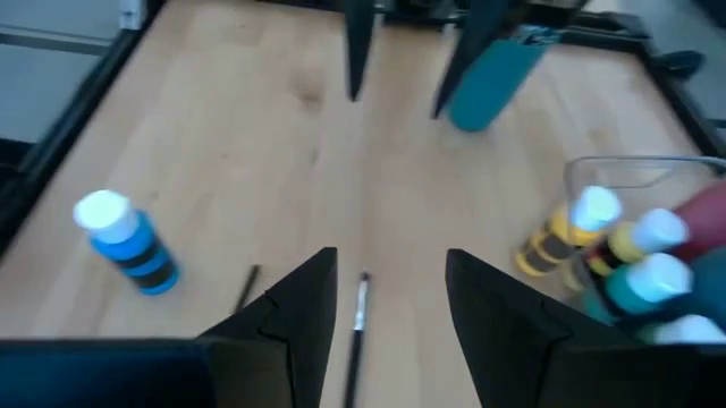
From the lens, pixel 613,178 is about 41.9 centimeters away.
From where the picture was taken, pixel 288,180 is about 36.1 centimeters away.
The camera is separated from pixel 67,193 by 32.6 centimeters.
Taking depth into account, pixel 695,150 and pixel 288,180 are 51.0 centimeters apart.
The depth of pixel 592,203 is 25.9 centimeters.
